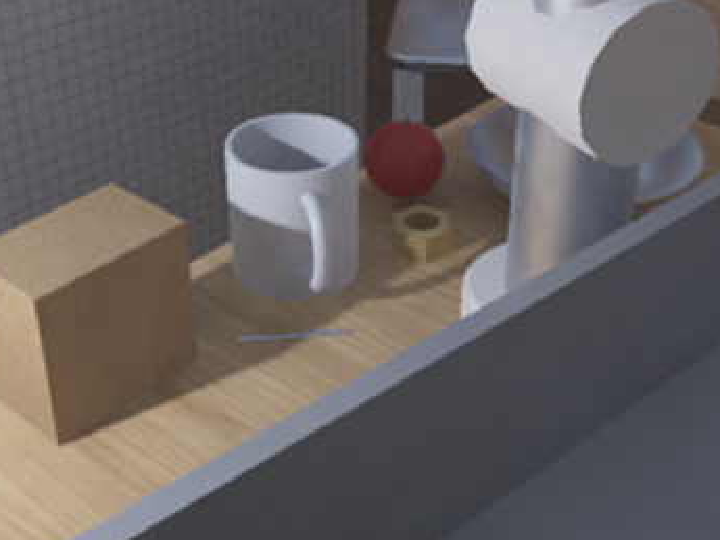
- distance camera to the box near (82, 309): 23.3 inches.
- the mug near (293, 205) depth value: 27.3 inches.
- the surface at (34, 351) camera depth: 23.2 inches.
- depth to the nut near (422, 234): 30.0 inches.
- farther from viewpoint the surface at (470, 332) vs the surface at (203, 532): The surface at (470, 332).
